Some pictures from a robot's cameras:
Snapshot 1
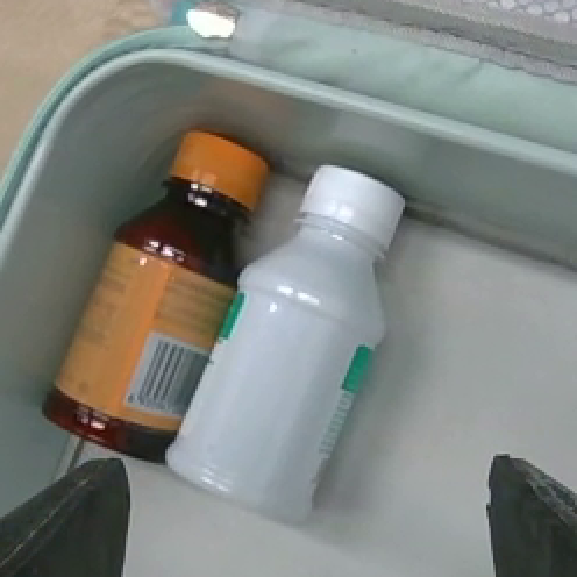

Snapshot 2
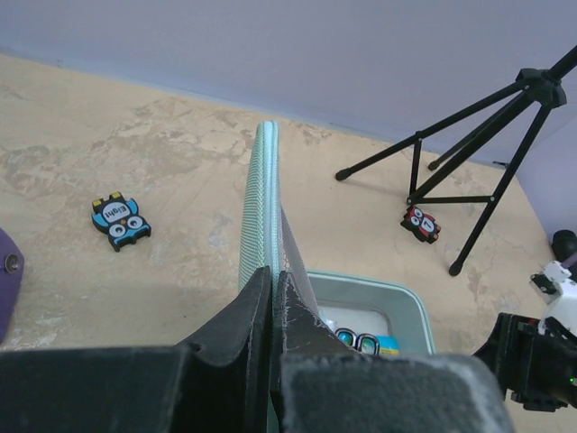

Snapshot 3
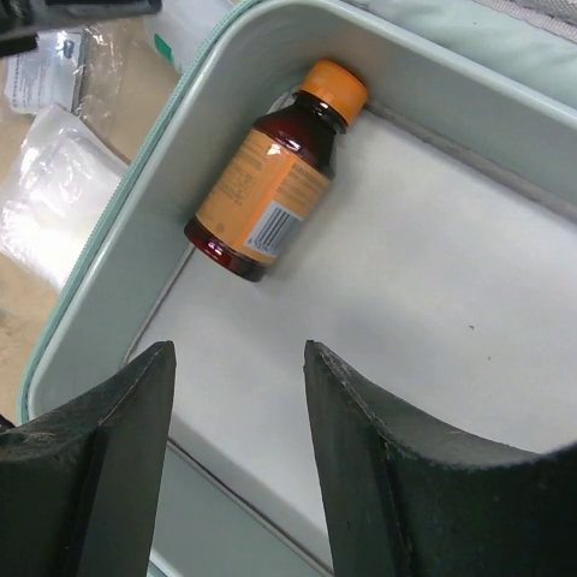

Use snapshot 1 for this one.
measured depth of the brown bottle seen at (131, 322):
27 centimeters.
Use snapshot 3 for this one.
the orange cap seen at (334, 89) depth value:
20 centimeters.
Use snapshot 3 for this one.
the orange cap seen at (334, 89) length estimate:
3 centimeters.
